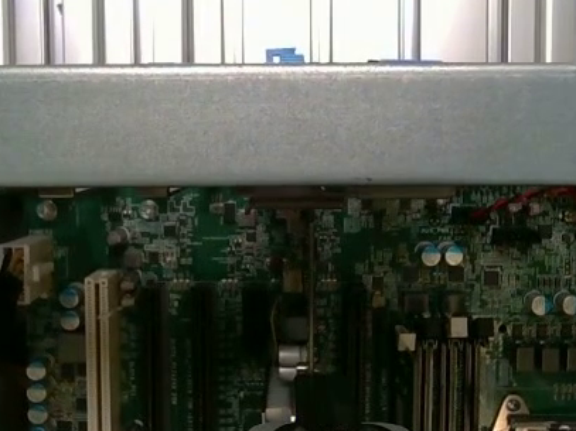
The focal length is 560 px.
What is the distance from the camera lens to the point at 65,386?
0.233 m

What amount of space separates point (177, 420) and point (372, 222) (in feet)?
0.382

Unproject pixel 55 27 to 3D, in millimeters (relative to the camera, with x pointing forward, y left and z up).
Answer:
(235, 101, 82)

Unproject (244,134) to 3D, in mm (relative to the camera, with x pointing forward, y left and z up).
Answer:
(75, 6, 11)

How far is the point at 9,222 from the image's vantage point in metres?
0.229

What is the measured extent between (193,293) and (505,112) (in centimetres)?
17.6

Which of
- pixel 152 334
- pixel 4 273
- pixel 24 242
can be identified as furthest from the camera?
pixel 152 334

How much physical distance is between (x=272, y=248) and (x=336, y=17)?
10.4 centimetres

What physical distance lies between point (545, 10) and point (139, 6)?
0.179 meters

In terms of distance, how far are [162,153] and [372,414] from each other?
0.636ft

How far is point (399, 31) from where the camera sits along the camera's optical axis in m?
0.241

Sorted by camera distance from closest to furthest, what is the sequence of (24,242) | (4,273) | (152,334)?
1. (4,273)
2. (24,242)
3. (152,334)

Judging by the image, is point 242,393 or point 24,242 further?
point 242,393

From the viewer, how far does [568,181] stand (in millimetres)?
77

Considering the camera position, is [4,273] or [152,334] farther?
[152,334]

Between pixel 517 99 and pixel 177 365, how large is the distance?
0.637 feet

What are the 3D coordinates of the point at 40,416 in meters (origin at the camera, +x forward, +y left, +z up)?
(0.227, 0.100, -0.081)

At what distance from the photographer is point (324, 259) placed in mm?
232

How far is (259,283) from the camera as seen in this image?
232 millimetres

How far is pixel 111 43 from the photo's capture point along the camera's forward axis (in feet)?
0.774

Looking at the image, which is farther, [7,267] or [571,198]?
[571,198]

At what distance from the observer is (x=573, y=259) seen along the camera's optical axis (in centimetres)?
23.3

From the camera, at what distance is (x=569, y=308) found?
22.7cm
